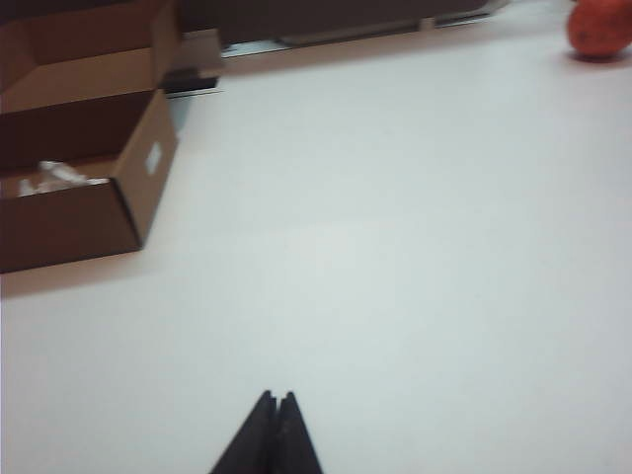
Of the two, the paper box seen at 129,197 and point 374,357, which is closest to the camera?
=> point 374,357
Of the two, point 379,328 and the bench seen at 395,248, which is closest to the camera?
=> point 379,328
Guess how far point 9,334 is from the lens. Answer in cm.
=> ~29 centimetres
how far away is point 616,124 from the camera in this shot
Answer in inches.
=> ~16 inches
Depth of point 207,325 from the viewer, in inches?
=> ~11 inches
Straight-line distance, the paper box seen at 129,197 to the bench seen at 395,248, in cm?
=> ~19 centimetres
